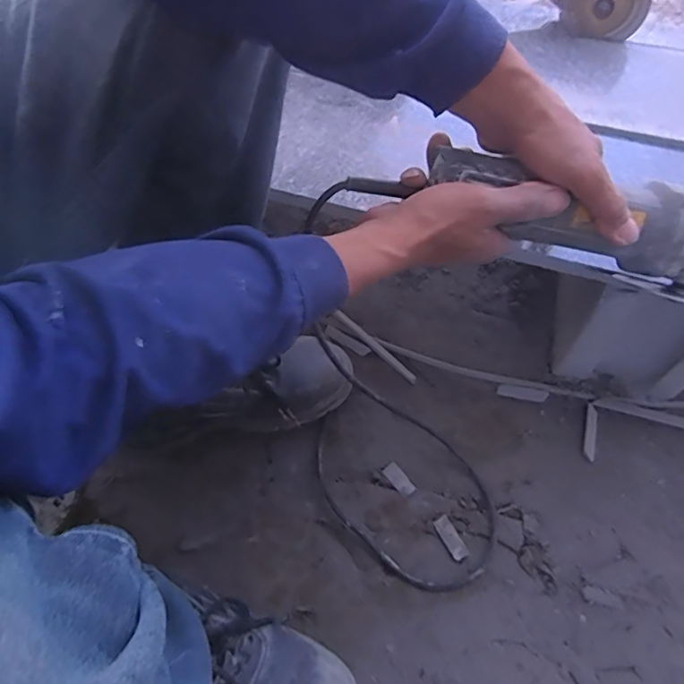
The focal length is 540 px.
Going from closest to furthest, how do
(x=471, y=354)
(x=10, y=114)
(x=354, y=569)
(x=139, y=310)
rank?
(x=139, y=310), (x=10, y=114), (x=354, y=569), (x=471, y=354)

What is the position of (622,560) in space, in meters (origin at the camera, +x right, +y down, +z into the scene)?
(0.295, 0.230, 0.567)

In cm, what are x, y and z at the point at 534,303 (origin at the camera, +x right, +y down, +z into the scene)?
(26.7, -5.4, 74.5)

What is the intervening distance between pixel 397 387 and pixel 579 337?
0.219 metres

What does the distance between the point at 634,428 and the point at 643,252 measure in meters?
0.276

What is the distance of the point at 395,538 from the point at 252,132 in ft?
1.395

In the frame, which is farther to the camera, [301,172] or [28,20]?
[301,172]

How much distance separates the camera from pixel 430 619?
539mm

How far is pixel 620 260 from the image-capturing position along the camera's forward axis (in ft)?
1.501

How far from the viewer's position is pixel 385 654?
522 millimetres

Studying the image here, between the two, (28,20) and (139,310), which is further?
(28,20)

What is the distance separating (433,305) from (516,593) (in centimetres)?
37.3

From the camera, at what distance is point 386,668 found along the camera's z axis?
51.6 cm

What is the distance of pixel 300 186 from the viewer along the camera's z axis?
573 mm

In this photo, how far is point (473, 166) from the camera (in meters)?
0.406

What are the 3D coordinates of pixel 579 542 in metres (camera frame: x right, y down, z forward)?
(0.252, 0.213, 0.572)

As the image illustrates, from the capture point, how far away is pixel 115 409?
268 mm

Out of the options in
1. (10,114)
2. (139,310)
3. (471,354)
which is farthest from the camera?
(471,354)

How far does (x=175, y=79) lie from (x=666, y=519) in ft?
2.066

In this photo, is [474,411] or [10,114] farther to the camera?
[474,411]

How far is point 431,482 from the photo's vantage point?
0.605 m

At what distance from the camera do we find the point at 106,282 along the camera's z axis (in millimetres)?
282

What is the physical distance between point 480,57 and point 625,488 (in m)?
0.474
